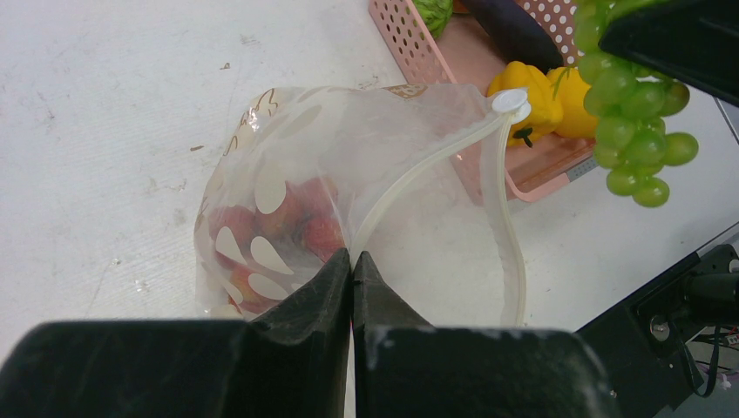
Q: Please determine how far apart the spot at pixel (410,23) and the spot at pixel (339,197) are. Report lengths in centimeters.
A: 27.7 cm
Q: What's the depth of the spot at pixel (410,23) in this frame, in centimeters?
A: 37.1 cm
Q: Along the viewing direction, how far away is the spot at pixel (733,286), in centimeters?
A: 42.1 cm
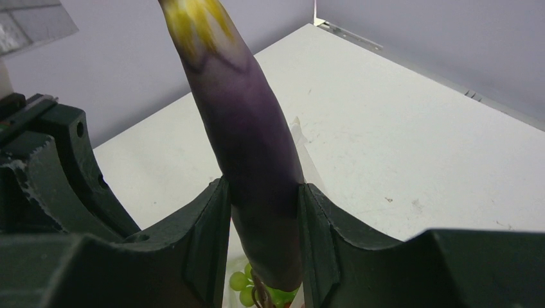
Q: Please determine how far apart the spot at pixel (334,71) and the spot at pixel (58,152) are. Report lengths in centimeters.
A: 56.5 cm
Q: What's the depth of the spot at pixel (115,233) in this frame, in centimeters?
A: 14.9 cm
Q: Along the viewing direction, how far away is the spot at pixel (292,43), in centimeters?
A: 69.2 cm
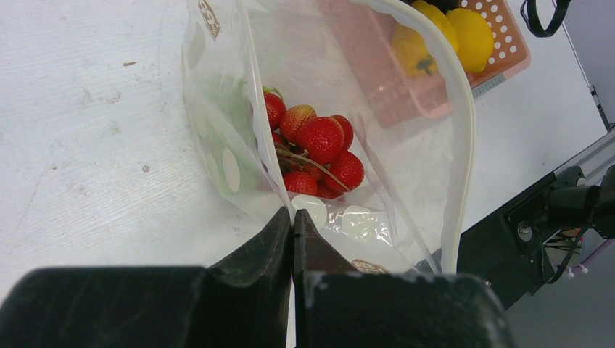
Q: Please determine how far apart the spot at pixel (326,65) and the spot at pixel (340,155) are. Report lengths in centimeters.
A: 15.9 cm
Q: What's the depth of the spot at pixel (326,65) in this frame, in centimeters?
A: 39.2 cm
Q: Along the viewing direction, how far away is the spot at pixel (590,176), in centimeters?
A: 54.6 cm
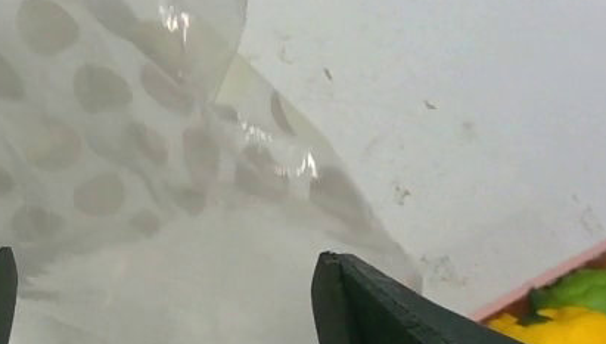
Q: Please determine how far apart the spot at pixel (459,251) and the spot at pixel (313,130) are. Report lengths in centimeters.
A: 14.9 cm
Q: What's the depth of the spot at pixel (162,239) in this frame, in centimeters?
A: 46.6 cm
Q: Along the viewing direction, how far away is the spot at pixel (313,130), in centimeters?
A: 54.8 cm
